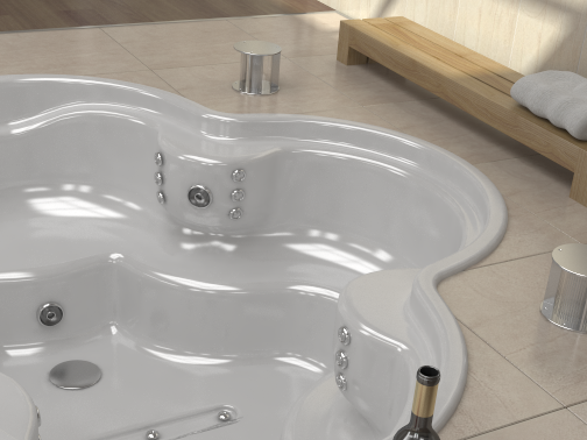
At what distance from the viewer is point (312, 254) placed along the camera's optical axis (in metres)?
3.11

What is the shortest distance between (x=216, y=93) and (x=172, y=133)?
0.26m

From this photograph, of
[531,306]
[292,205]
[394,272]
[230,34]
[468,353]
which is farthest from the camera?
[230,34]

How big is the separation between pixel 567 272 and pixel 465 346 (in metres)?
0.29

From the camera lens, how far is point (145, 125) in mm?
3140

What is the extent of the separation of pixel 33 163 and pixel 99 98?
0.29 meters

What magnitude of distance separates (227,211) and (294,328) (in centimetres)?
40

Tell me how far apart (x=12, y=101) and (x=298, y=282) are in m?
1.03

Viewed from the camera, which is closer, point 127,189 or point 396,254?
point 396,254

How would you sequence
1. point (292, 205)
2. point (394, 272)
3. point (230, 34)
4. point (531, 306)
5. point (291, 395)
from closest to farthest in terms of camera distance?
1. point (531, 306)
2. point (394, 272)
3. point (291, 395)
4. point (292, 205)
5. point (230, 34)

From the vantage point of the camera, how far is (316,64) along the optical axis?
3.59 m

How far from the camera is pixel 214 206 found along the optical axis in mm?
2958

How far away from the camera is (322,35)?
3.92 metres

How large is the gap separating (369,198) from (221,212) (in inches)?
17.1

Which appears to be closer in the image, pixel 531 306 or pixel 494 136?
pixel 531 306

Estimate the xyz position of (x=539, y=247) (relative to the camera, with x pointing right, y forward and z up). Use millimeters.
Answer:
(586, 2440, -65)

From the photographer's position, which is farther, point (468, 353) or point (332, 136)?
point (332, 136)

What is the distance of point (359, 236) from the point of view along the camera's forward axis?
3.09 meters

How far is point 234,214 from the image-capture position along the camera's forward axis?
2.98 metres

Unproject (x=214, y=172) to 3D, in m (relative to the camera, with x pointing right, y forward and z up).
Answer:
(-0.22, 2.91, 0.13)

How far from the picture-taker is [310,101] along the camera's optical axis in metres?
3.25

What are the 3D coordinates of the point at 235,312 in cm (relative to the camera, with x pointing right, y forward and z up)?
(-17, 299, -27)

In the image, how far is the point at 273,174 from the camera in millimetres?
3024
